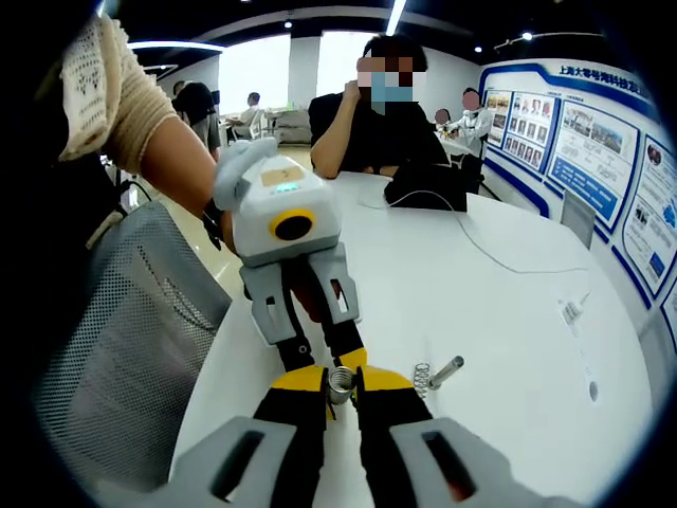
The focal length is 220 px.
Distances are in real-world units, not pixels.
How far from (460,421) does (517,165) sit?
11.359ft

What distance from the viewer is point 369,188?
22.88 inches

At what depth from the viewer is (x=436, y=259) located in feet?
1.193

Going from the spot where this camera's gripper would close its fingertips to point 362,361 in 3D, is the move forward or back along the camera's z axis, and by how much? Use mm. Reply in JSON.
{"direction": "forward", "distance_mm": 23}

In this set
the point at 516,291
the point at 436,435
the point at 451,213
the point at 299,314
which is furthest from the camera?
the point at 451,213

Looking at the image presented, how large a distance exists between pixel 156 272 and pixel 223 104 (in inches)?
204.72

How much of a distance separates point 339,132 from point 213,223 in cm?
48.9

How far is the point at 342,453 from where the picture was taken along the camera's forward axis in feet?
0.477

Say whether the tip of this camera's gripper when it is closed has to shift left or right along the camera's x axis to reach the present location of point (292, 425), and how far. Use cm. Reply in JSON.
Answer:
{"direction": "left", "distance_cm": 1.9}

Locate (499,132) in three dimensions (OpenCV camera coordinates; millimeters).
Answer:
(2569, -2111, 2517)

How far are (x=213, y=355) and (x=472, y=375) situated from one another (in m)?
0.301

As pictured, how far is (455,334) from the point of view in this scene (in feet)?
0.818

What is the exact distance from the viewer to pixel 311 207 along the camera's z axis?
0.125m

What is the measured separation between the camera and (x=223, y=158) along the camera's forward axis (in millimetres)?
122

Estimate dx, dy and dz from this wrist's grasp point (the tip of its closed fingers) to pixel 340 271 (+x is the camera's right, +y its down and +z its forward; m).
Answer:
(-0.006, -0.054, 0.048)

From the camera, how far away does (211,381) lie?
183mm

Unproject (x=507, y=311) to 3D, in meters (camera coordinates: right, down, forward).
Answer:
(0.261, 0.079, 0.278)

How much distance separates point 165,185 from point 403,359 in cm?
34.9

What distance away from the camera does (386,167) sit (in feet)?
2.244

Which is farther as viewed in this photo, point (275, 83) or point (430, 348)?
point (275, 83)

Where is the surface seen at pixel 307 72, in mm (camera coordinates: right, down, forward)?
(-668, -3575, 3052)

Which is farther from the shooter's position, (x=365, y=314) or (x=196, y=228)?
(x=196, y=228)

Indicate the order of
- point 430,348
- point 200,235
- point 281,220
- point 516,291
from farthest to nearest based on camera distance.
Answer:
point 200,235
point 516,291
point 430,348
point 281,220

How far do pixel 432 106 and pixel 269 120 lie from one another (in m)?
3.270

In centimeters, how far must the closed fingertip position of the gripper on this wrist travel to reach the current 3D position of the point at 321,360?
10.7

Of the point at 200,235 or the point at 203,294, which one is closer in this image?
the point at 203,294

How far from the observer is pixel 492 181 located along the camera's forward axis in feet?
9.538
